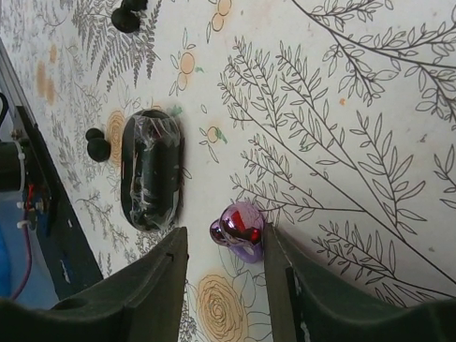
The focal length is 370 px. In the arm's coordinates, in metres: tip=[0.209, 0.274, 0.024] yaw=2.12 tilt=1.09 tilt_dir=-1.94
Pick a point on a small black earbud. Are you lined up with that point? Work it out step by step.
Small black earbud: pixel (126, 22)
Where the gripper would land, going straight down: (234, 233)
Offset right in the image ≈ -0.103 m
Offset up in the image ≈ 0.112 m
Image right, in the arm's axes = (cos(yaw), sin(yaw)) = (cos(2.12), sin(2.12)) = (-0.522, 0.853)
Image up, in the arm's axes = (-sin(yaw), cos(yaw)) = (-0.853, -0.522)
Move = offset right × image right + offset up × image up = -0.103 × (-0.522, 0.853) + 0.112 × (-0.853, -0.522) = (-0.042, -0.146) m
Goal = tip + move = (0.209, 0.274) + (-0.042, -0.146) = (0.167, 0.128) m
Distance to move = √((-0.042)² + (-0.146)²) = 0.152 m
Lined up (within 0.02 m)? 0.152 ≥ 0.02, so no
